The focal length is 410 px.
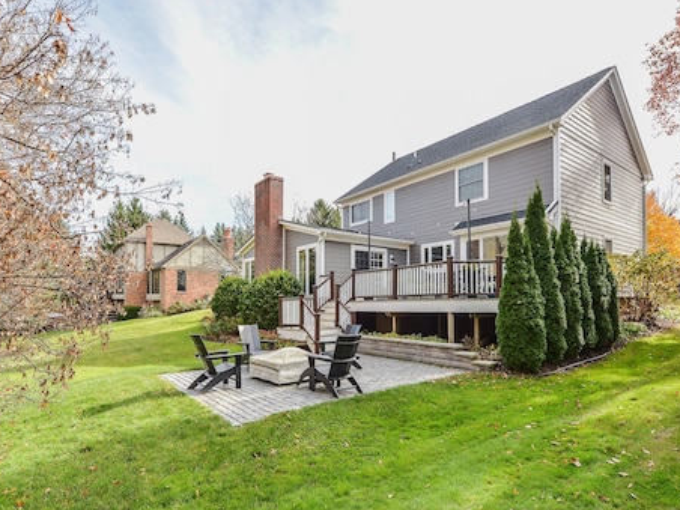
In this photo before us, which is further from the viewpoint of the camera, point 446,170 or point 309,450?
point 446,170

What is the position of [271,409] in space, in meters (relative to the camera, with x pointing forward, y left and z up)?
(6.14, 1.06, -2.41)

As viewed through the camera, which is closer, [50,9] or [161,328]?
[50,9]

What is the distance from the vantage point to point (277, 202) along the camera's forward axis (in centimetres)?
1872

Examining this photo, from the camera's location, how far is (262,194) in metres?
18.7

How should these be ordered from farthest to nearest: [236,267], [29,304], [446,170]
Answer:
[236,267] → [446,170] → [29,304]

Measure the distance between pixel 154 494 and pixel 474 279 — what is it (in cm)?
854

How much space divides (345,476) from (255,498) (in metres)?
0.93

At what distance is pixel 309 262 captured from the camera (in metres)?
17.2

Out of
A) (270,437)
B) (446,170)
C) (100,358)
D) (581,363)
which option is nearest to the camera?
(270,437)

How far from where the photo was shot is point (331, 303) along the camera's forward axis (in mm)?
13749

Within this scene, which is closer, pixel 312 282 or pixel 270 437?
pixel 270 437

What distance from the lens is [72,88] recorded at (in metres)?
4.73

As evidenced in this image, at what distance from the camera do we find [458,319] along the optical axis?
12155 mm

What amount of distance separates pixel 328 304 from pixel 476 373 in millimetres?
6345

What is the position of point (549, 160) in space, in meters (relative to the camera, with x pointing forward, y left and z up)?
(13.02, -6.61, 2.93)

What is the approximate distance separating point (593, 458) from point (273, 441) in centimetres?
361

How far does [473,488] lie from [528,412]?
2649 millimetres

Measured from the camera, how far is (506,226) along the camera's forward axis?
506 inches

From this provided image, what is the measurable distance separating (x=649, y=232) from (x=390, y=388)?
22.6 metres

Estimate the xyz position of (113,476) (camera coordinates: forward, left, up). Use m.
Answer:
(4.23, 2.44, -2.39)

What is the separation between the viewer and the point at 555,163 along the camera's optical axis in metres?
12.8

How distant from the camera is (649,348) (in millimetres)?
10080
